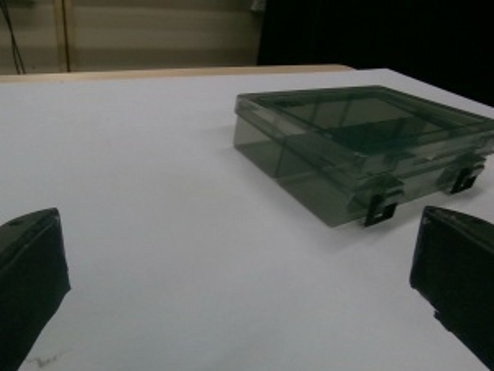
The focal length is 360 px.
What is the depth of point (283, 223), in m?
0.243
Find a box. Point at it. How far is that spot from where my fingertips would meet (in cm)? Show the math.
Where the fingertips would meet: at (233, 219), depth ≈ 11.4 cm
Box: at (362, 147), depth ≈ 22.4 cm
Forward = object depth - fingertip depth = 22.4 - 11.4 = 11.0 cm
Right of the fingertips ≈ 9.1 cm
Down from the fingertips ≈ -3.8 cm
Straight-line distance = √(forward² + right² + down²) = √(11.0² + 9.1² + (-3.8)²) = 14.8 cm
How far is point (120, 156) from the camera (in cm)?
28.7
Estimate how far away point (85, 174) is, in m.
0.259
